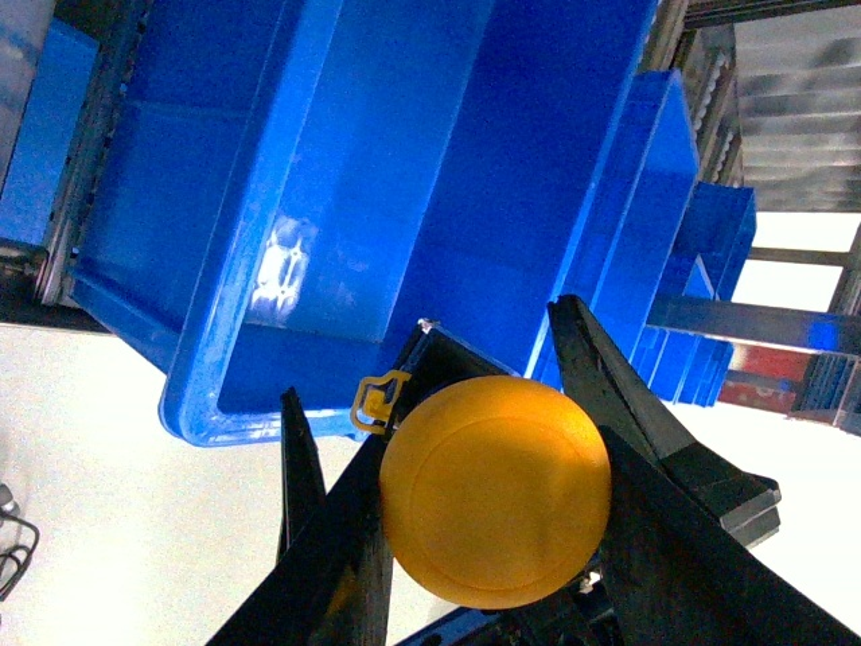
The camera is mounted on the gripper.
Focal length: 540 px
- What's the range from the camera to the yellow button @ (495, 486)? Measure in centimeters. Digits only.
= 8
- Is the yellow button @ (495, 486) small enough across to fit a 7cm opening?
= Yes.
